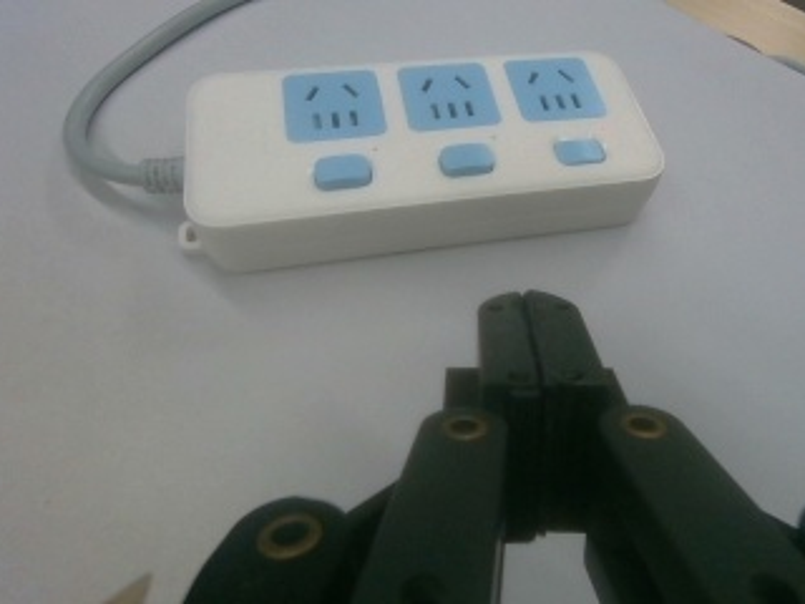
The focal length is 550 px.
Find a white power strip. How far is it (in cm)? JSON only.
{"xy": [428, 152], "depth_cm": 19.1}
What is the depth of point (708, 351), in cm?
19.8
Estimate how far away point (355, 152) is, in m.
0.187
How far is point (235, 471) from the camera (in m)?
0.162
